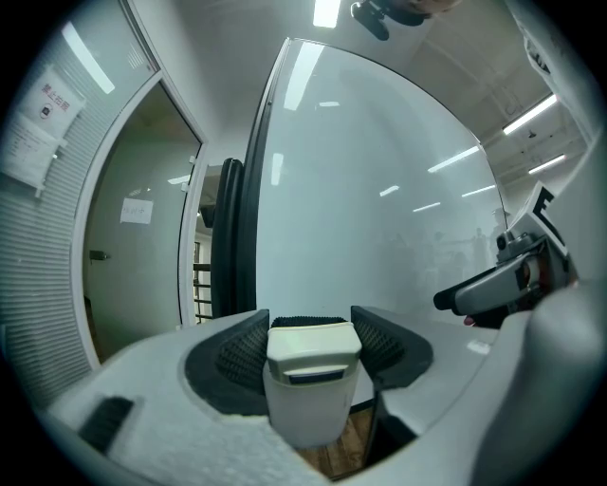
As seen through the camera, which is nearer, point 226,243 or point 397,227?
point 226,243

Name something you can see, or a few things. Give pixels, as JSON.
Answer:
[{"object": "eraser", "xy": [312, 375]}]

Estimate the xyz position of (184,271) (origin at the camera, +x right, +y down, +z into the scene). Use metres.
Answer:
(-1.159, 0.276, 1.106)

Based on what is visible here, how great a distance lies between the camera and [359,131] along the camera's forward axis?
17.5 cm

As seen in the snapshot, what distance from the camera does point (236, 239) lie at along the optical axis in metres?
0.123

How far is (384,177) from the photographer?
0.566 ft

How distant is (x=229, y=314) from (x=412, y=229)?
238mm

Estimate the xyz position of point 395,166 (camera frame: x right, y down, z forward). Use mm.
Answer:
(133, -113, 180)

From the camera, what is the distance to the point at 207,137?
122.2cm

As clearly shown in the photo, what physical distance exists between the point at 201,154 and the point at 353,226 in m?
1.910

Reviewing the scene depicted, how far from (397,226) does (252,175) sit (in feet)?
0.601

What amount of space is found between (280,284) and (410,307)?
17.4 cm

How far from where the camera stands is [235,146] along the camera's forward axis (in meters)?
1.425

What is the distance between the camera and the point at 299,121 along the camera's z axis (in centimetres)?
15.6

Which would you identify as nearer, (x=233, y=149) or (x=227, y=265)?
(x=227, y=265)

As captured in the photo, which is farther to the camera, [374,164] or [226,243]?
[374,164]

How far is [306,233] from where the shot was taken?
14.2 centimetres

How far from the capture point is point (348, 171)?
0.161 m
